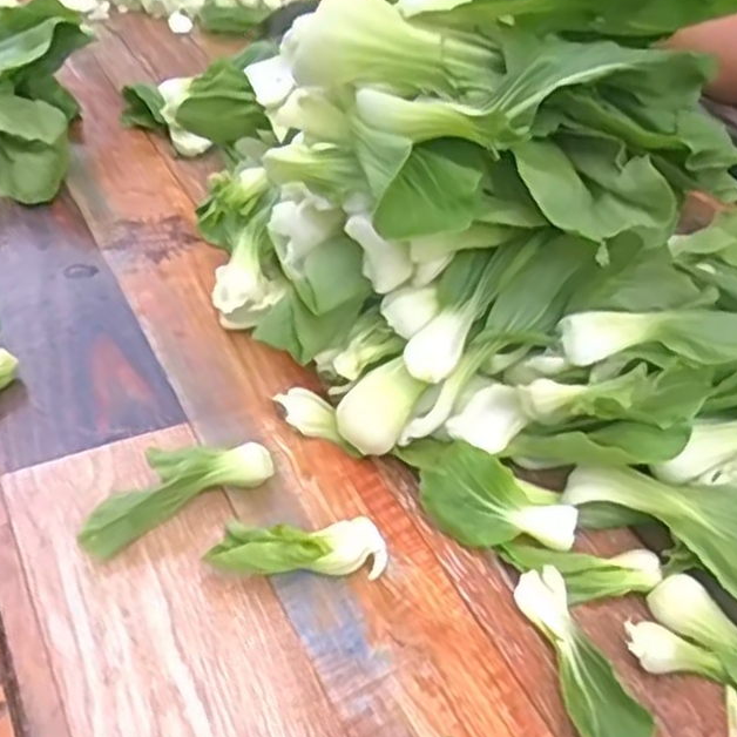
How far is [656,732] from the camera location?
34.8 centimetres

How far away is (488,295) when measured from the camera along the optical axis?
1.369ft

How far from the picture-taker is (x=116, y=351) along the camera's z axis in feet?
1.610

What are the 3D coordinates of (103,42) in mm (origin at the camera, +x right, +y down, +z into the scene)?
(-254, -313, 818)

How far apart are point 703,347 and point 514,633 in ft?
0.521

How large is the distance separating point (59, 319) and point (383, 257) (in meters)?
0.212

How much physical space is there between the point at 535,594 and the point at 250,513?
14.1cm

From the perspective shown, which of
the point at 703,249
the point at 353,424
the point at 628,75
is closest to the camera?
the point at 628,75

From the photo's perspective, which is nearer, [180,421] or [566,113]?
[566,113]

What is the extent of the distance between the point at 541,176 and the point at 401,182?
6.8 centimetres

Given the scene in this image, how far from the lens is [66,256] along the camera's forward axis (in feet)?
1.828

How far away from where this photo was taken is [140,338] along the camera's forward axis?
0.502 metres

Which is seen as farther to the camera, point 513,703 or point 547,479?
point 547,479

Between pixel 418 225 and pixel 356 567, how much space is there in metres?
0.159

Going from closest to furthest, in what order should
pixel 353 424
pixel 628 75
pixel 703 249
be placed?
pixel 628 75
pixel 353 424
pixel 703 249

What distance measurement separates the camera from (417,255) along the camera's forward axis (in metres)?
0.422

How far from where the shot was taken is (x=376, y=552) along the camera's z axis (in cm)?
39.0

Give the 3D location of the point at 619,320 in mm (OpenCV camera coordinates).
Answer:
(122, -23, 410)

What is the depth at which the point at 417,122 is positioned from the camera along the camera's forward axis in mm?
398

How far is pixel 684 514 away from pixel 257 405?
0.227 metres

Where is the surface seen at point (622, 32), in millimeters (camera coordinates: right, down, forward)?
(128, -169, 425)

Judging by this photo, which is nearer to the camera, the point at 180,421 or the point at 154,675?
the point at 154,675

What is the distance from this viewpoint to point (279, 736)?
333 millimetres
